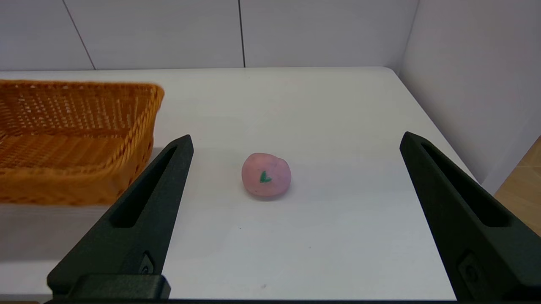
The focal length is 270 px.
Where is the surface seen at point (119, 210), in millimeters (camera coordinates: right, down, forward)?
(-44, 17, 80)

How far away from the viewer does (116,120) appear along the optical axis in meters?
0.414

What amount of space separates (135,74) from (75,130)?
27.2 cm

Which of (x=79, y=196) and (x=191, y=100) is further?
(x=191, y=100)

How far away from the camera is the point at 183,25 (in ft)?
1.926

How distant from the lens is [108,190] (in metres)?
0.288

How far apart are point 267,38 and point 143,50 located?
0.294 meters

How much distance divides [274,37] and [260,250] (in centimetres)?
47.0

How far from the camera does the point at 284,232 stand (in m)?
0.306

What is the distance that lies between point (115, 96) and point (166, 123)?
0.105 meters

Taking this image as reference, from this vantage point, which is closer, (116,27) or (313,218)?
(313,218)

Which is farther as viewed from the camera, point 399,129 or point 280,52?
point 280,52

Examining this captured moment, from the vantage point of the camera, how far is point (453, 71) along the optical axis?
0.443m

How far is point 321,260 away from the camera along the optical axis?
28.0 cm

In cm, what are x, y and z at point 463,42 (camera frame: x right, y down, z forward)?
(29.7, -17.0, 41.8)

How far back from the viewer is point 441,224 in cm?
9.1

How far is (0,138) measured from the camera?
0.419 meters
